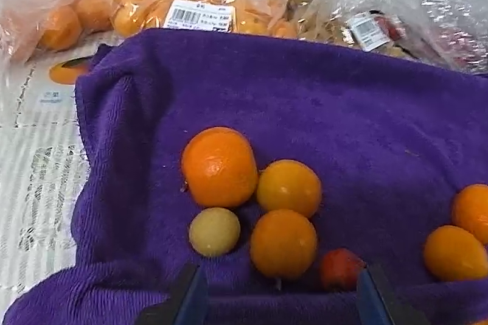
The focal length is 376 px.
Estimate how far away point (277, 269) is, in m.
0.166
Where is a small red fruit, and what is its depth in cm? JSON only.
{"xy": [341, 269], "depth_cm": 16.9}
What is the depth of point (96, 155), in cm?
16.9
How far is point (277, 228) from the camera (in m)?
0.169
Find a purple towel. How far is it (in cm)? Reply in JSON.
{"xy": [349, 97], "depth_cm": 29.6}
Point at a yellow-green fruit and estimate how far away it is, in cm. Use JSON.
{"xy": [214, 232], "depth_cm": 17.0}
